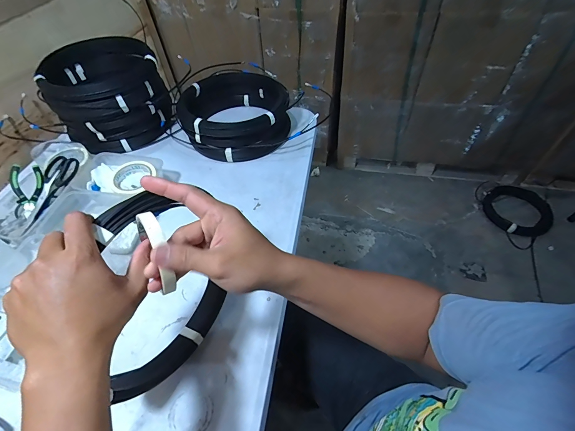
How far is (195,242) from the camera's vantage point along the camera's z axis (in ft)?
0.96

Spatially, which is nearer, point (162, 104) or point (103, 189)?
point (103, 189)

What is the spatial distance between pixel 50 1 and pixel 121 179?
70.3cm

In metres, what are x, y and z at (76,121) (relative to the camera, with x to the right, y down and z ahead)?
(-0.516, -0.229, 0.710)

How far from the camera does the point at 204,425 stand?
1.356 feet

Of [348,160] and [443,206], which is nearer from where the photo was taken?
[443,206]

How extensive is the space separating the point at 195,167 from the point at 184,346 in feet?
1.45

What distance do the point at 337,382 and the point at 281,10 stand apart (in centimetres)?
131.6

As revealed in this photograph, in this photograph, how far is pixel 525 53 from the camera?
1.07 meters

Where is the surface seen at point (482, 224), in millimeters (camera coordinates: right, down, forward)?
(934, 41, 1387)

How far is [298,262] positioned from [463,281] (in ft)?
4.00

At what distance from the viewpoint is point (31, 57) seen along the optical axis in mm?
861

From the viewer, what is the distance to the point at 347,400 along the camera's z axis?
57.7 centimetres

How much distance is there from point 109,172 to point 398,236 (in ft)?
4.00

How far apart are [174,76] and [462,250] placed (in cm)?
164.0

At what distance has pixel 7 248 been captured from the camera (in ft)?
1.88

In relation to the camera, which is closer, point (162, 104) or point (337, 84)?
point (162, 104)

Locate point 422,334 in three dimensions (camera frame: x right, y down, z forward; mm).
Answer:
(158, 139, 341)

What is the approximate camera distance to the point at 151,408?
42.9 cm

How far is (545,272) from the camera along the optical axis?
1212 mm

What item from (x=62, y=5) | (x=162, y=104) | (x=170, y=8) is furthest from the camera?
(x=170, y=8)

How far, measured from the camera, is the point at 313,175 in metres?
1.71

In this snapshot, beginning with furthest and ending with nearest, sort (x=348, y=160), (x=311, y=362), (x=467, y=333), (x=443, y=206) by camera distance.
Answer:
(x=348, y=160) → (x=443, y=206) → (x=311, y=362) → (x=467, y=333)
